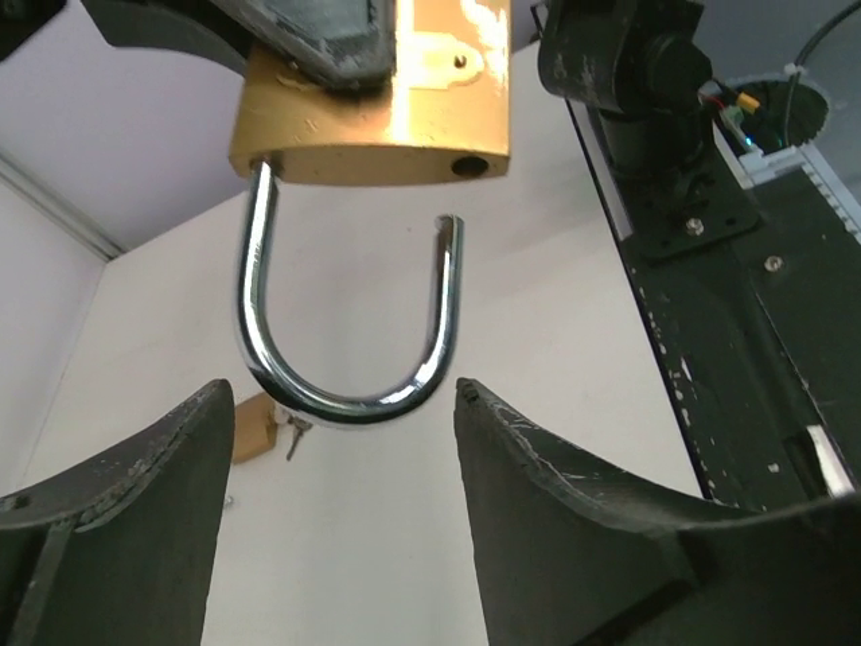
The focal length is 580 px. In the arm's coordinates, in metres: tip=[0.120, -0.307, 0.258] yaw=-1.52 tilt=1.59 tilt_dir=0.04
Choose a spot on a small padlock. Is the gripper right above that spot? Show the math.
Small padlock: pixel (416, 133)
Spot straight below the gripper: (344, 393)
Offset right in the image ≈ 0.043 m
Offset up in the image ≈ 0.032 m
Image right, in the arm's axes = (cos(yaw), sin(yaw)) = (cos(-1.52), sin(-1.52)) = (0.051, -0.999)
Image up, in the arm's axes = (-sin(yaw), cos(yaw)) = (0.999, 0.051)
Move = offset right · image right + offset up · image up = 0.043 · (0.051, -0.999) + 0.032 · (0.999, 0.051) = (0.034, -0.041) m
Target = tip + move = (0.120, -0.307) + (0.034, -0.041) = (0.154, -0.348) m
Length of the move = √(0.034² + (-0.041)²) = 0.053 m
Lined up (within 0.02 m)? 0.053 ≥ 0.02, so no
